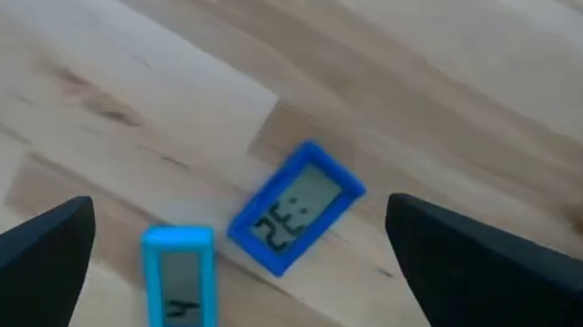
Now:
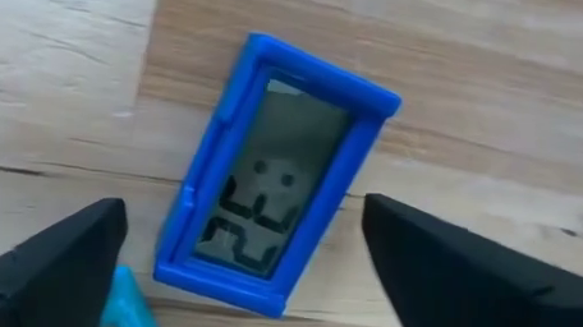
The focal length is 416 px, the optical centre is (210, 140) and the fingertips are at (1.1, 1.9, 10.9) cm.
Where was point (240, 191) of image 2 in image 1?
[280, 209]
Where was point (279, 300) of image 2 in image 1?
[281, 269]
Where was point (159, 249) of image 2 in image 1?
[233, 223]
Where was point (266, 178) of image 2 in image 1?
[294, 207]
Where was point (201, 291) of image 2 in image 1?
[246, 250]
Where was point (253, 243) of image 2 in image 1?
[278, 236]
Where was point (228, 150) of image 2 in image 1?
[280, 188]
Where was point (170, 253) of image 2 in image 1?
[237, 227]
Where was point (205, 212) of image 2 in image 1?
[260, 213]
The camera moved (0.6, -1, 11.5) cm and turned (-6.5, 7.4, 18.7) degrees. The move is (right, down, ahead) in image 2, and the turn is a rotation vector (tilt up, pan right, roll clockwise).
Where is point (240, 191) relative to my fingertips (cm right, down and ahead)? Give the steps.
Match in image 1: (280, 209)
Lens distortion: small
Without the rotation = (280, 209) rotated by (6.5, -7.4, -18.7) degrees = (236, 145)
Disparity in y = 145 − 191 = -46 px
Pixels from centre = 145 − 140 = 5 px
Depth = (focal length × move down − pixels from centre × move ahead) ÷ disparity = (416 × (-1) − 5 × 11.5) ÷ (-46) = (-416 − 57.5) ÷ (-46) = -473.5 ÷ (-46) = 10.3 cm
Right of the camera = (x − centre x) × depth ÷ focal length = (240 − 210) × 10.3 ÷ 416 = 0.7 cm
Down from the camera = (y − centre y) × depth ÷ focal length = (191 − 140) × 10.3 ÷ 416 = 1.3 cm
Offset = (right, down, depth) − fingertips = (0.7, 1.3, 10.3) − (1.1, 1.9, 10.9) = (-0.4, -0.6, -0.6) cm
Between the fingers? yes
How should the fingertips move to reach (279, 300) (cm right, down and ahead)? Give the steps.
Match in image 1: (281, 269)
Lens distortion: small
Without the rotation = (281, 269) rotated by (6.5, -7.4, -18.7) degrees = (255, 198)
Disparity in y = 198 − 300 = -102 px
Pixels from centre = 198 − 140 = 58 px
Depth = (focal length × move down − pixels from centre × move ahead) ÷ disparity = (416 × (-1) − 58 × 11.5) ÷ (-102) = (-416 − 667) ÷ (-102) = -1083 ÷ (-102) = 10.6 cm
Right of the camera = (x − centre x) × depth ÷ focal length = (279 − 210) × 10.6 ÷ 416 = 1.8 cm
Down from the camera = (y − centre y) × depth ÷ focal length = (300 − 140) × 10.6 ÷ 416 = 4.1 cm
Offset = (right, down, depth) − fingertips = (1.8, 4.1, 10.6) − (1.1, 1.9, 10.9) = (0.7, 2.2, -0.3) cm
Between the fingers? no
